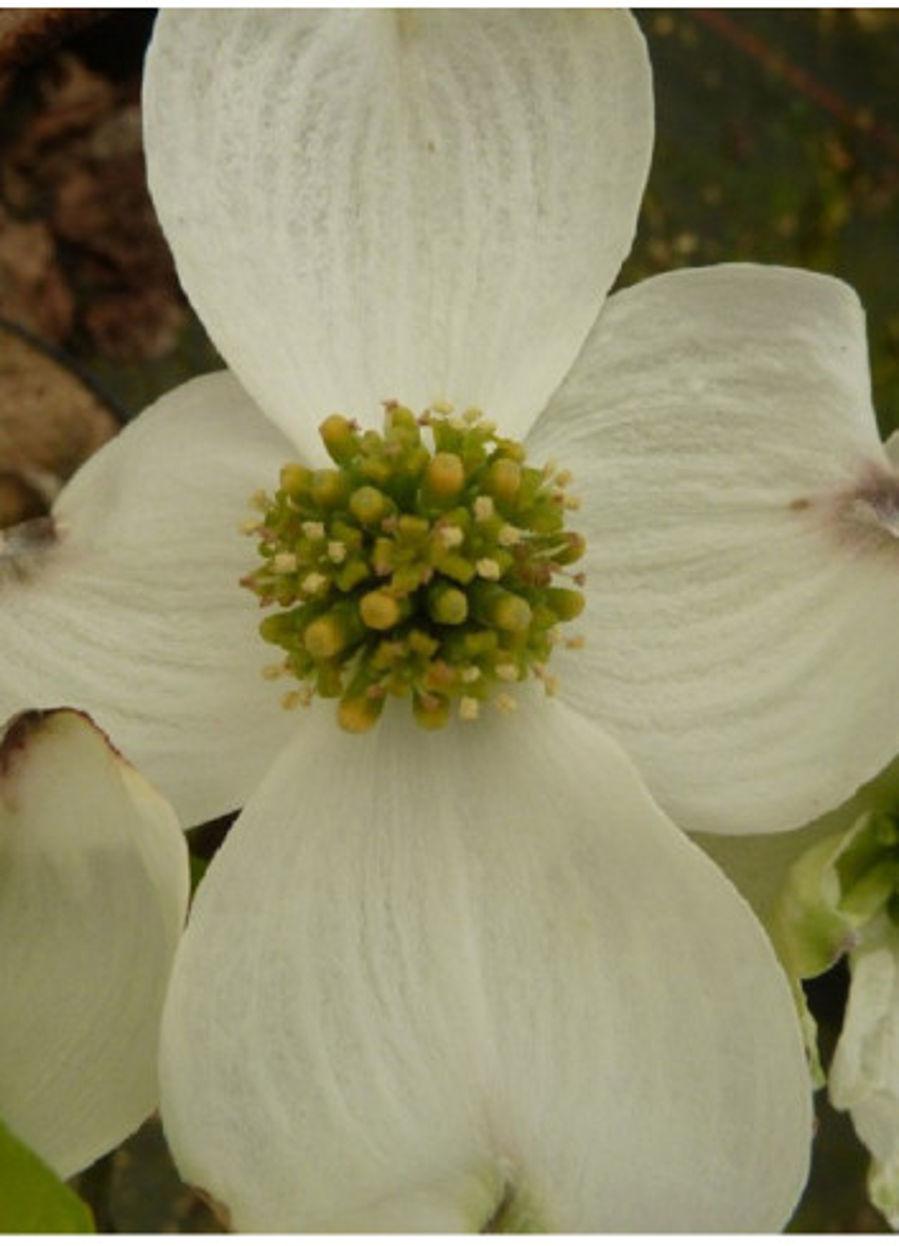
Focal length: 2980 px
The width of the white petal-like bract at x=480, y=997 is 27 millimeters.
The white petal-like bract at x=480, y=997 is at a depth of 128 millimeters.
